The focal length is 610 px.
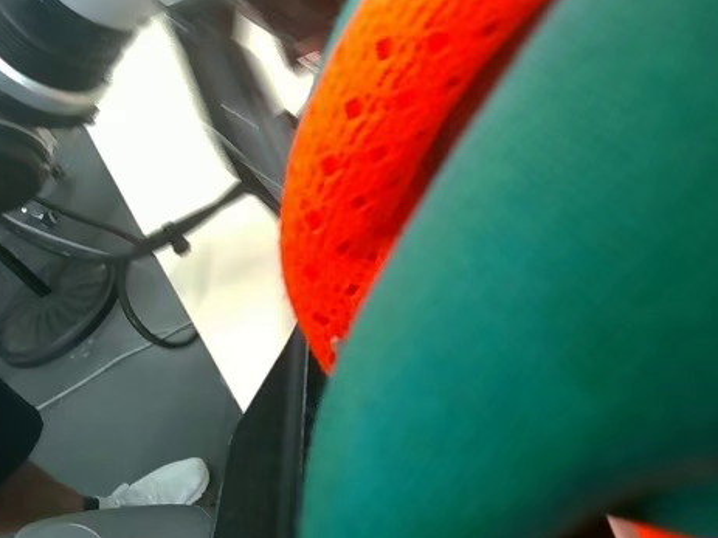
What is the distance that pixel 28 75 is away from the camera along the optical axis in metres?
0.228

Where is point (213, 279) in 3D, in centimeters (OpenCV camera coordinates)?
(-8.4, 0.6, 35.0)

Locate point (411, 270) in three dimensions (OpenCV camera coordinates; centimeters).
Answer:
(0.5, 0.0, 5.4)

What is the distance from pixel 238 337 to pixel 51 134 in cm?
13.0

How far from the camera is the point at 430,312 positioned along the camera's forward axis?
5.2 centimetres

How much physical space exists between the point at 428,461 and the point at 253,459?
2.1 cm

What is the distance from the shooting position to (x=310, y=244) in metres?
0.063

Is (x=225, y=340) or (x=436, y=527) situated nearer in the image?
(x=436, y=527)

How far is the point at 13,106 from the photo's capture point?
23.6cm

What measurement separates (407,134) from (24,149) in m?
0.240

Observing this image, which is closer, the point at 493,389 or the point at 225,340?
the point at 493,389

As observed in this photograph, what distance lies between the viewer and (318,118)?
5.8 cm

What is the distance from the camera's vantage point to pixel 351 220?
6.1 cm

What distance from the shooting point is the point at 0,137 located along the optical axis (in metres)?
0.239

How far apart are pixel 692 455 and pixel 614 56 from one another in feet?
0.109

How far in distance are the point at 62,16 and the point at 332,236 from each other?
0.663 feet

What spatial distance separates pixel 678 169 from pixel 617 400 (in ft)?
0.059

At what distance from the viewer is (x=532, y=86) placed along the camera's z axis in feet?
0.170

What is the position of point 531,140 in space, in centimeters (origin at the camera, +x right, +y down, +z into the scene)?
(1.4, -1.0, 4.9)

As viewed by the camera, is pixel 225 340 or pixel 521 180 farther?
pixel 225 340

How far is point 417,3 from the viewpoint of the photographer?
0.055 m
